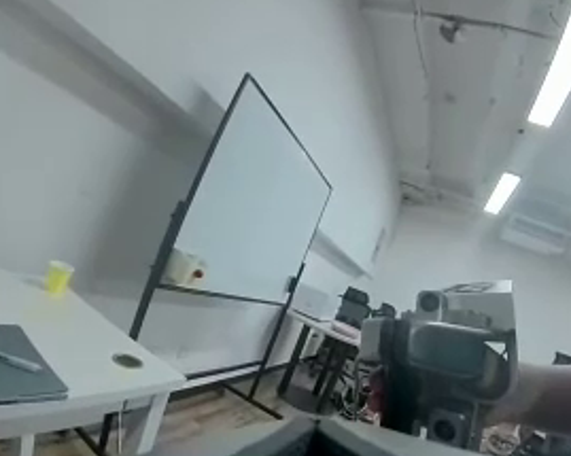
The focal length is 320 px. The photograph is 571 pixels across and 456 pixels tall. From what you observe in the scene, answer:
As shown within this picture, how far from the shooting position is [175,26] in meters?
1.037

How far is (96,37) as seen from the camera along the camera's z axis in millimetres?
824

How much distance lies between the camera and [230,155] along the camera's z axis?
4.132 feet

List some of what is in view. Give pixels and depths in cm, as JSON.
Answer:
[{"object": "yellow cup", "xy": [60, 276], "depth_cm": 76.1}, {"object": "whiteboard", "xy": [249, 213], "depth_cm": 147.6}]

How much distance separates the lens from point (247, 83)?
3.994 feet

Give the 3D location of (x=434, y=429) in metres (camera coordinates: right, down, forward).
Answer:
(0.108, 0.146, 0.190)

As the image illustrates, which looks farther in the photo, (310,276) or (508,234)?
(508,234)

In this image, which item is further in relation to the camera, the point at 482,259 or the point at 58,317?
the point at 482,259

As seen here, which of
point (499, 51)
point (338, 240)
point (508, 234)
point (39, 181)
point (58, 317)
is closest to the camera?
point (58, 317)

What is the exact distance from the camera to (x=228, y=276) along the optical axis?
1463mm

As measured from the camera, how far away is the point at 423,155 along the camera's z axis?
3850 millimetres

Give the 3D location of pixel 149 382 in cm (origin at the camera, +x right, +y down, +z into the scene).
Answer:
(-26.3, 28.7, 54.1)

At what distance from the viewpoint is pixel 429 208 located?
16.129ft

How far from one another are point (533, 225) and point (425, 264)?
174.4 centimetres

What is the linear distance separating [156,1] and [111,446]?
5.725ft

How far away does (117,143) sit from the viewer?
44.57 inches

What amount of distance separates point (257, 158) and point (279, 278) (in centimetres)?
79.3

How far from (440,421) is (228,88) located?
1.426 m
